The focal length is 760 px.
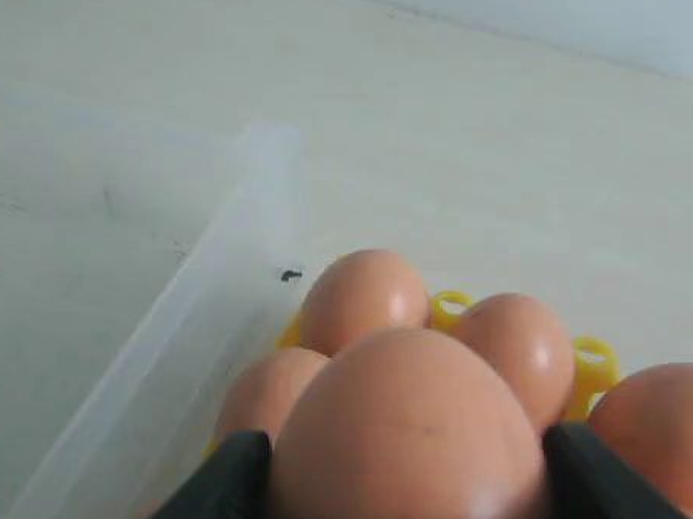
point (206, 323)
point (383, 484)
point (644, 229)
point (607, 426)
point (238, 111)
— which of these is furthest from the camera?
point (238, 111)

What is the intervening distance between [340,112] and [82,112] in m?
0.15

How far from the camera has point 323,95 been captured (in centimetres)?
40.5

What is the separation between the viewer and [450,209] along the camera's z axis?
1.150 feet

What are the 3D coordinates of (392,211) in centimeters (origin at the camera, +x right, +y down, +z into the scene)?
(2.1, -2.2, 34.8)

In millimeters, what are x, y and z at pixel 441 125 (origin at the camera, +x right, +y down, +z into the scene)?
(50, -70, 395)

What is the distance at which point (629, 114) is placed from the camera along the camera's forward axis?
1.349ft

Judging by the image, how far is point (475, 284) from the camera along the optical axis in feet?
1.05

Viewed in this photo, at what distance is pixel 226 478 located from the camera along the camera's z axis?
0.325 feet

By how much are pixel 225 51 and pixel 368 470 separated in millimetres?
373

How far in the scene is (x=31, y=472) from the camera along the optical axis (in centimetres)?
25.2

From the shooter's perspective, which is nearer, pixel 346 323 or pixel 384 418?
pixel 384 418

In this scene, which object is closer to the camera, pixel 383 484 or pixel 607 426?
pixel 383 484

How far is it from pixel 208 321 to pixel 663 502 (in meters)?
0.18

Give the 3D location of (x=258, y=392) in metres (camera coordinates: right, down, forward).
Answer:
(-0.022, 0.034, 0.196)

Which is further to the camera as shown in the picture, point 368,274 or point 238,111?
point 238,111

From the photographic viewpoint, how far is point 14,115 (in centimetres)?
29.2

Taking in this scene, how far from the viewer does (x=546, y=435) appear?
11.1cm

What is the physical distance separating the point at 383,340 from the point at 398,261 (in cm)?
12.9

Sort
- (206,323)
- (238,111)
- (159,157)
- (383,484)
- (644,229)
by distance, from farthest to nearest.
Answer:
1. (238,111)
2. (644,229)
3. (159,157)
4. (206,323)
5. (383,484)

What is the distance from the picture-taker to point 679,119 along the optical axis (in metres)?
0.41

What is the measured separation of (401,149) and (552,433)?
281mm

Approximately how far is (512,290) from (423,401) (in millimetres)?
232
